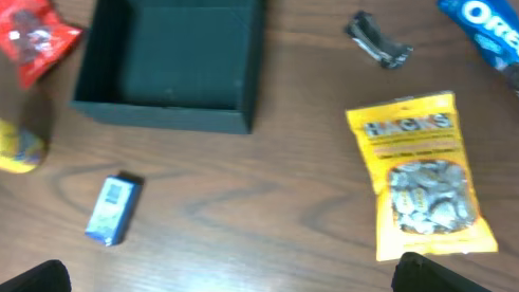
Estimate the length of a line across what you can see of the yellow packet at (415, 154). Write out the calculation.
True size ≈ 16.5 cm
Endpoints: (404, 99), (437, 253)
Size in the image = √((437 - 404)² + (253 - 99)²) = 157 px
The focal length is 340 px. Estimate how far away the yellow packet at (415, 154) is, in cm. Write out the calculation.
Distance from the camera = focal length × true size / size in the image = 340 × 16.5 / 157 = 35.7 cm
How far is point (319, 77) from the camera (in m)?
0.421
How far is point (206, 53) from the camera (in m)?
0.454
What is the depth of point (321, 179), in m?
0.393
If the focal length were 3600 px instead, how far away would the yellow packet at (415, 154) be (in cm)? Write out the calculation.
Distance from the camera = focal length × true size / size in the image = 3600 × 16.5 / 157 = 378.3 cm
